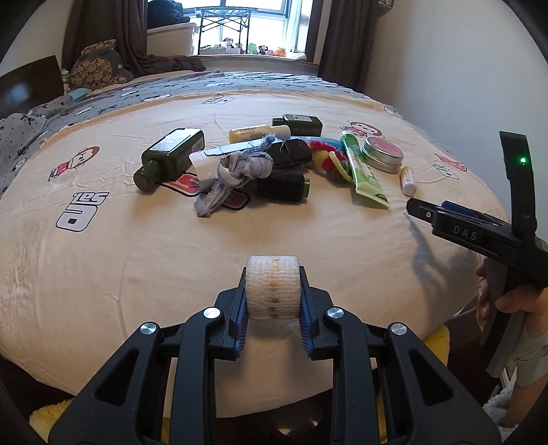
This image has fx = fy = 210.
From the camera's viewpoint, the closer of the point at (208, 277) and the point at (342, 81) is the point at (208, 277).
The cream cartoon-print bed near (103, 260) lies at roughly 12.5 centimeters from the camera.
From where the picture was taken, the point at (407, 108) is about 118.5 centimeters away.
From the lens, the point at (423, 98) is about 100.5 centimeters away.
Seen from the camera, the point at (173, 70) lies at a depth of 107.9 centimeters.
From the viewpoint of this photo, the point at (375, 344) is 6.0 centimeters away.
